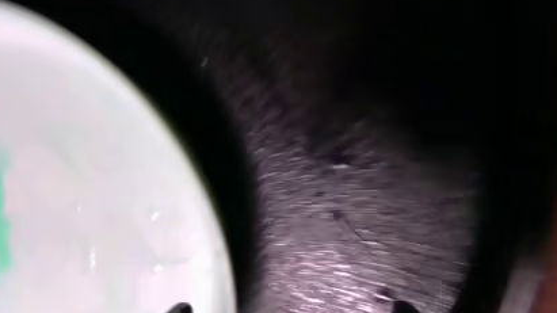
how far away is the spot at (377, 130) from the camera in this shot
Report lengths in centimeters. Roughly is fine.
The distance between the lens and the spot at (377, 130) is 13 centimetres.
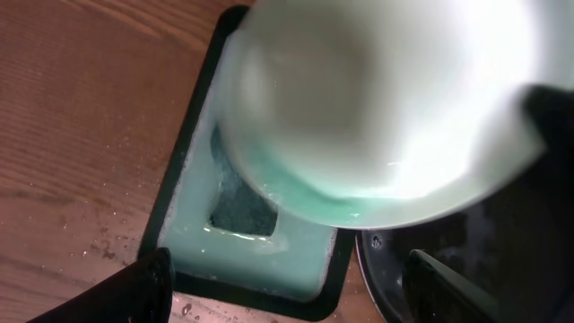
how far away is the spot at (532, 293) from the camera in this shot
Report lengths in centimeters. Roughly is fine.
The distance between the lens and the spot at (532, 293) is 36 centimetres.
